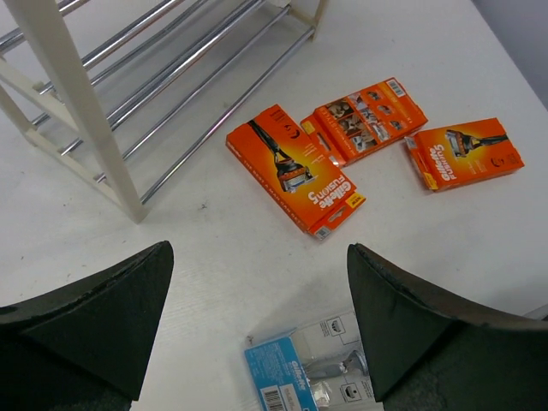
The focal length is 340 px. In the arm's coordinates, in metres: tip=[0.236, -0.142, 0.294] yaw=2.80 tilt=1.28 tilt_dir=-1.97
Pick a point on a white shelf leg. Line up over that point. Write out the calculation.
White shelf leg: at (38, 19)
Where the gripper would land: (226, 311)
Error right in the picture ~ -0.109 m
Error up in the picture ~ 0.097 m
Picture right, in the arm's axes = (cos(yaw), sin(yaw)) = (cos(2.80), sin(2.80)) = (-0.942, 0.335)
Picture up, in the arm's axes = (-sin(yaw), cos(yaw)) = (-0.335, -0.942)
Move = error right * picture right + error up * picture up = -0.109 * (-0.942, 0.335) + 0.097 * (-0.335, -0.942) = (0.070, -0.128) m
Target = tip + move = (0.236, -0.142) + (0.070, -0.128) = (0.306, -0.270) m
Length of the move = sqrt(0.070**2 + (-0.128)**2) = 0.146 m
Already lined up (within 0.02 m)? 0.146 >= 0.02, so no
